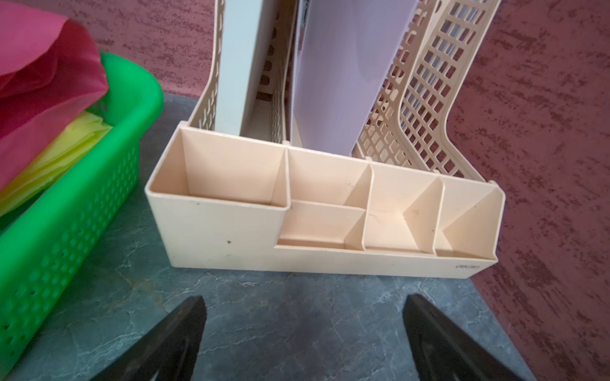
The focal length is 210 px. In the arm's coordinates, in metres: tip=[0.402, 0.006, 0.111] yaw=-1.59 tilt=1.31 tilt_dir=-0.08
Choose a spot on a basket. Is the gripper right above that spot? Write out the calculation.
Basket: pixel (47, 242)
Where the gripper would land: (271, 363)
Offset right in the image ≈ -0.113 m
Offset up in the image ≈ 0.016 m
Image right, in the arm's axes = (cos(yaw), sin(yaw)) = (cos(-1.59), sin(-1.59)) = (-0.019, -1.000)
Image up, in the arm's axes = (-sin(yaw), cos(yaw)) = (1.000, -0.019)
Move = offset right · image right + offset up · image up = -0.113 · (-0.019, -1.000) + 0.016 · (1.000, -0.019) = (0.018, 0.113) m
New position = tip + move = (0.402, 0.006) + (0.018, 0.113) = (0.420, 0.119) m
Length of the move = √(0.018² + 0.113²) = 0.114 m
Lined up (within 0.02 m)? 0.114 ≥ 0.02, so no
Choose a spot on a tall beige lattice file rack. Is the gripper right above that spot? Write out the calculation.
Tall beige lattice file rack: pixel (337, 195)
Where the gripper would land: (271, 363)
Offset right in the image ≈ 0.048 m
Offset up in the image ≈ 0.123 m
Image right, in the arm's axes = (cos(yaw), sin(yaw)) = (cos(-1.59), sin(-1.59)) = (-0.019, -1.000)
Image up, in the arm's axes = (-sin(yaw), cos(yaw)) = (1.000, -0.019)
Move = offset right · image right + offset up · image up = 0.048 · (-0.019, -1.000) + 0.123 · (1.000, -0.019) = (0.122, -0.050) m
New position = tip + move = (0.402, 0.006) + (0.122, -0.050) = (0.524, -0.044) m
Length of the move = √(0.122² + (-0.050)²) = 0.132 m
Lined up (within 0.02 m)? 0.132 ≥ 0.02, so no
